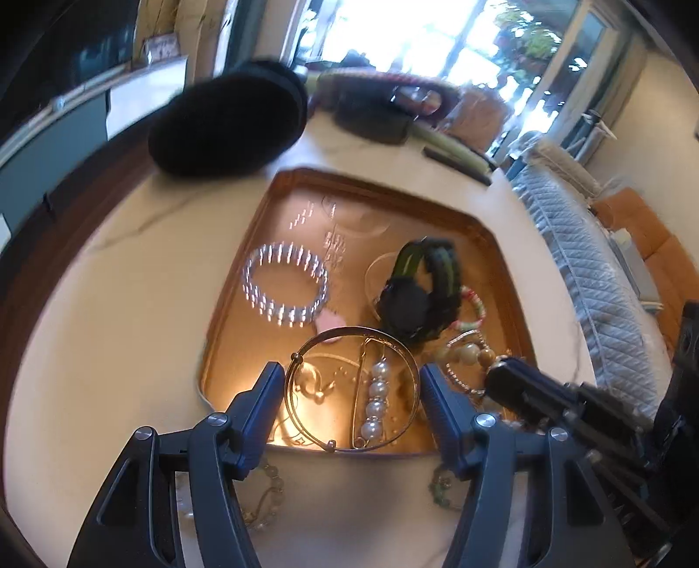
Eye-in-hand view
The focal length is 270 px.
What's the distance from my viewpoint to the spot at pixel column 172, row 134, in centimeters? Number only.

15.6

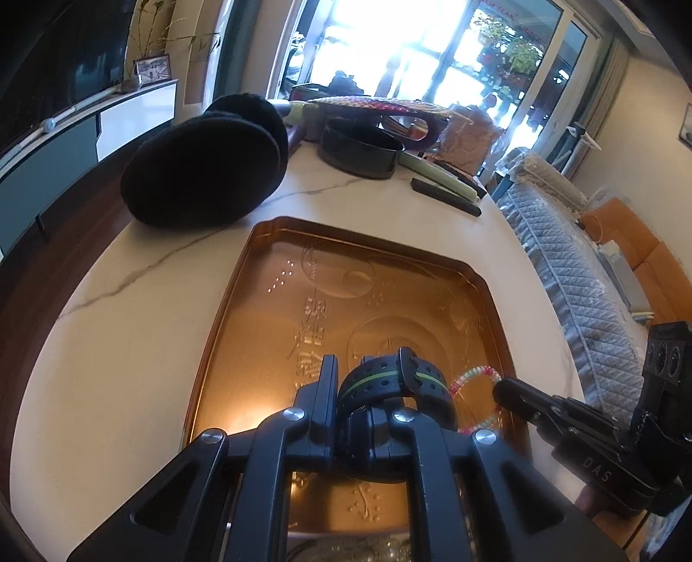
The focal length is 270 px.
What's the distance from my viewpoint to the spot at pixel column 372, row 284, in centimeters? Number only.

24.5

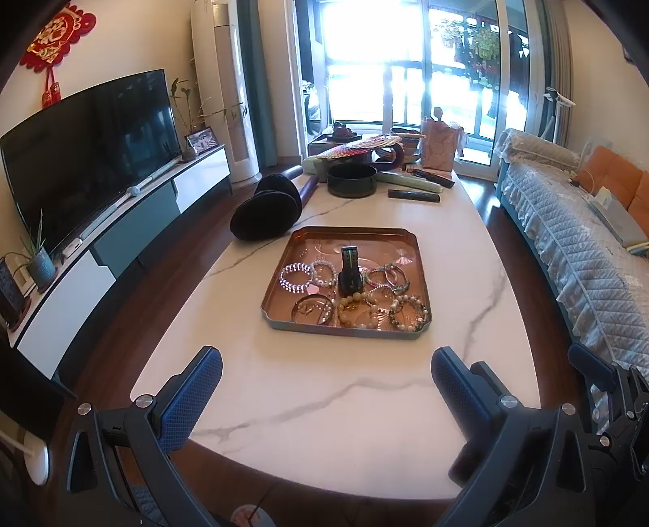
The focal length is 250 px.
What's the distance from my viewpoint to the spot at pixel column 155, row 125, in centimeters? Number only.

101.1

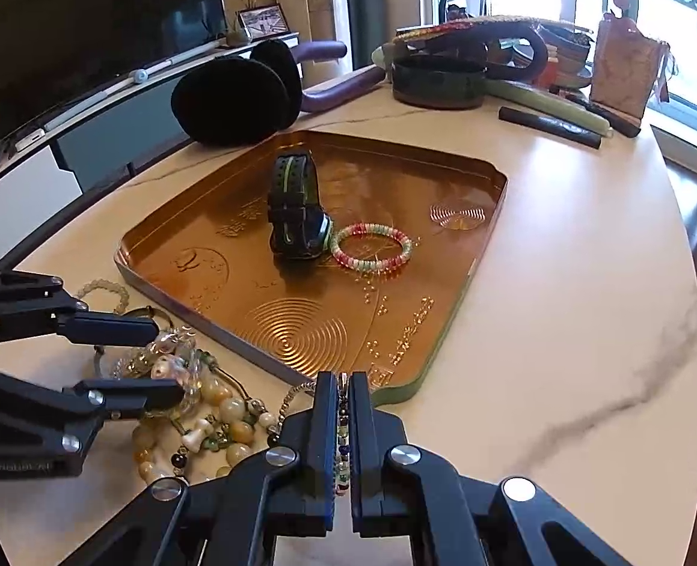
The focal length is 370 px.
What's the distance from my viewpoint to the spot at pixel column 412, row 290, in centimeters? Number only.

22.6

